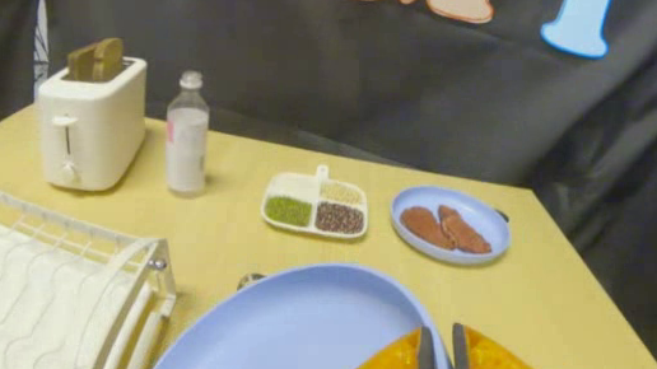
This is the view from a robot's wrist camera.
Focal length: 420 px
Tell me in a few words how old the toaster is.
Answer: Can't tell from the photo.
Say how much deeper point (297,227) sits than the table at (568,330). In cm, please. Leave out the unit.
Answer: 13.2
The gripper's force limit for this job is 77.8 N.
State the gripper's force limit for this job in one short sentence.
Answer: The gripper's force limit is 77.8 N.
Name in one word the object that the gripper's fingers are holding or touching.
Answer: Plate
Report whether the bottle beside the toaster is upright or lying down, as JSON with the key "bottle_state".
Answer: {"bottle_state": "upright"}
